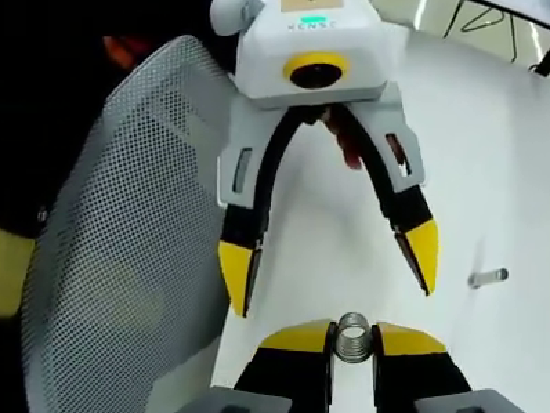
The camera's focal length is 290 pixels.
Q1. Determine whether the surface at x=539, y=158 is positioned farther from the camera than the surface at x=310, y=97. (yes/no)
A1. Yes.

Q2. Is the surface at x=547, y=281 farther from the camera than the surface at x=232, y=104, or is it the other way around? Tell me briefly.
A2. That would be the surface at x=547, y=281.

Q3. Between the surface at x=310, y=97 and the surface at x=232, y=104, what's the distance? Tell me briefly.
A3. It's about 4.6 centimeters.

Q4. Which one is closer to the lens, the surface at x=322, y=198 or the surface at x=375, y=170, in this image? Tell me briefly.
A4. The surface at x=375, y=170 is the nearer one.

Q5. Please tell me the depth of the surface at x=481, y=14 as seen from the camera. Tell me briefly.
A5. I'd estimate 122.8 centimeters.

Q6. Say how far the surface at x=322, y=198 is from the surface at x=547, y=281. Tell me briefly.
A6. Somewhere around 28.4 centimeters.

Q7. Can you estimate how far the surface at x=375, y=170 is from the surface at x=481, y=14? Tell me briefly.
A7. Around 202.5 centimeters.

